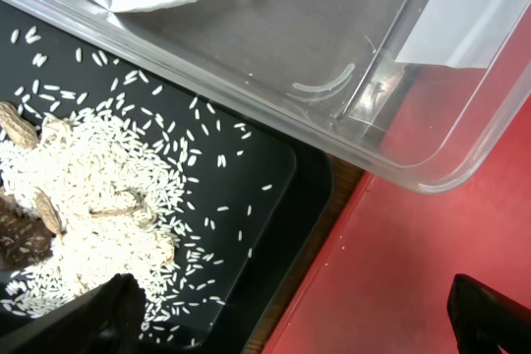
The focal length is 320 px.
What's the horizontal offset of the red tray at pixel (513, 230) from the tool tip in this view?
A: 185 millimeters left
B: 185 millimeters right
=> B
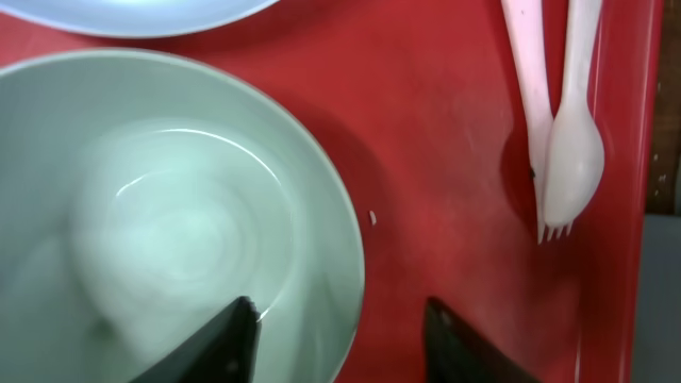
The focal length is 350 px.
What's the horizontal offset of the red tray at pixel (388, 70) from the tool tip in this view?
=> 20 millimeters right
